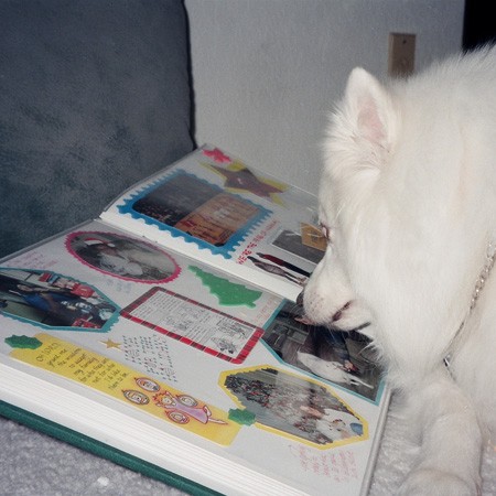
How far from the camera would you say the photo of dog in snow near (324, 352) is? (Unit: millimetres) I'd estimate 1035 millimetres.
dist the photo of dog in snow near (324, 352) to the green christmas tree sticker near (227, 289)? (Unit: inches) Close to 4.7 inches.
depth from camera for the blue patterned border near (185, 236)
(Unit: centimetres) The camera is 111.8 centimetres from the blue patterned border near (185, 236).
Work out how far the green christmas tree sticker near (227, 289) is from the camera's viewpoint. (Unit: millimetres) 1064 millimetres, roughly.
